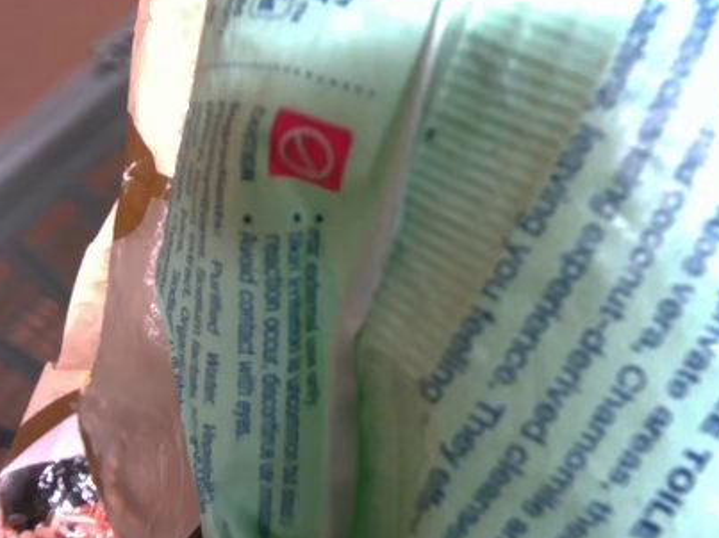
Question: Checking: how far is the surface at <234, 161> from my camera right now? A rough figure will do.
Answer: 7 centimeters

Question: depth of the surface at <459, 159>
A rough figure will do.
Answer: 6 centimeters

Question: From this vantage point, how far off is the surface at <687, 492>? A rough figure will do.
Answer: 6 centimeters

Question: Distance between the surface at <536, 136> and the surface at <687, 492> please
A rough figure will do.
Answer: 4 centimeters

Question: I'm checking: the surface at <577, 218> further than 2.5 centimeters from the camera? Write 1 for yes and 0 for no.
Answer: 1

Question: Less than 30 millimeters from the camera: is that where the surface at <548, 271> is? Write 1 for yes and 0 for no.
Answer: 0

